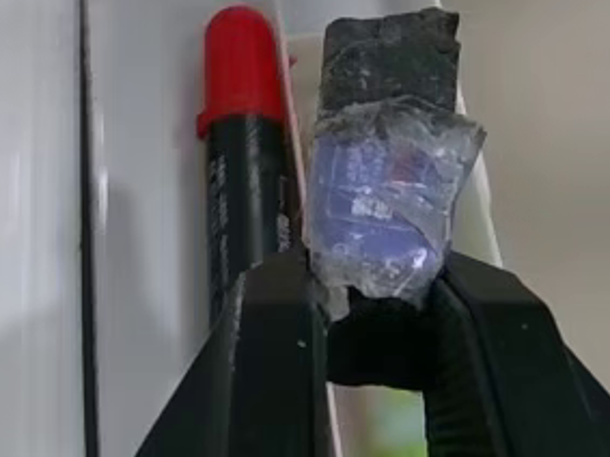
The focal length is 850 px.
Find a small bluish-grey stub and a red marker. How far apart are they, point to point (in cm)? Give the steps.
Small bluish-grey stub: pixel (380, 205), depth: about 9.2 cm
Red marker: pixel (244, 167), depth: about 18.0 cm
Offset across the image: about 2.2 cm
Depth offset = 18.0 - 9.2 = 8.8 cm
Straight-line distance = sqrt(offset across the image^2 + depth offset^2) = sqrt(2.2^2 + 8.8^2) = 9.1 cm
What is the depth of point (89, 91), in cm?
19.4
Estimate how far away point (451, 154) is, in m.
0.095
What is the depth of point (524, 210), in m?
0.185
